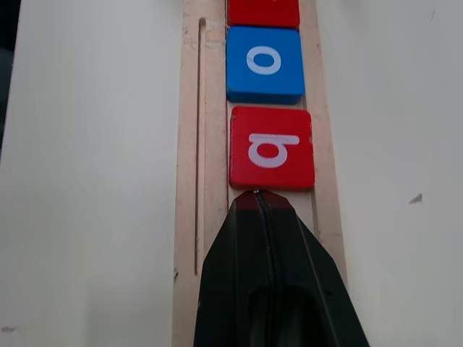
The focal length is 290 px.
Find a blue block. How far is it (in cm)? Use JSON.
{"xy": [264, 56], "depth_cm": 10.6}
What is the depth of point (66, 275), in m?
0.093
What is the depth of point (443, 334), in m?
0.098
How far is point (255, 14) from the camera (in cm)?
11.0
